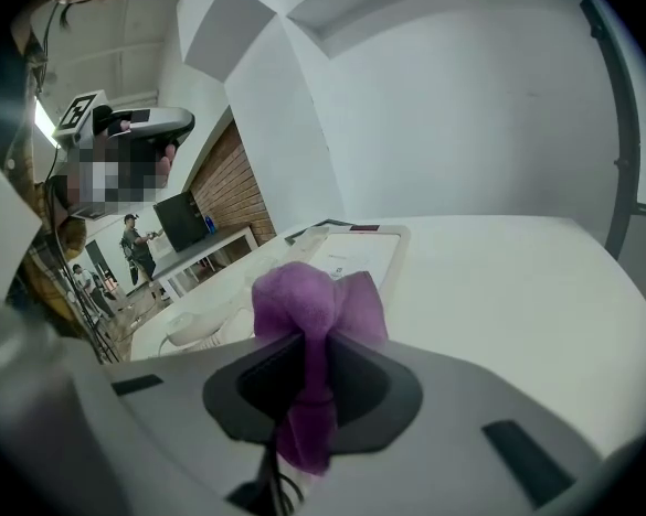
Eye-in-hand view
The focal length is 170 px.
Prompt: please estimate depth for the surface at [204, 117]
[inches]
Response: The depth is 28.1 in.

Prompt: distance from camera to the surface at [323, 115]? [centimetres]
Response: Roughly 37.2 cm from the viewpoint.

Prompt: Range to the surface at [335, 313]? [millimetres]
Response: 110 mm.

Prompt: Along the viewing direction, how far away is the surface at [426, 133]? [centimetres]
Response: Maybe 38.4 cm.

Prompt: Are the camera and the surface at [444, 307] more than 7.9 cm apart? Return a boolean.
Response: True

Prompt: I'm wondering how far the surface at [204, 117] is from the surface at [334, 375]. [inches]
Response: 54.1 in

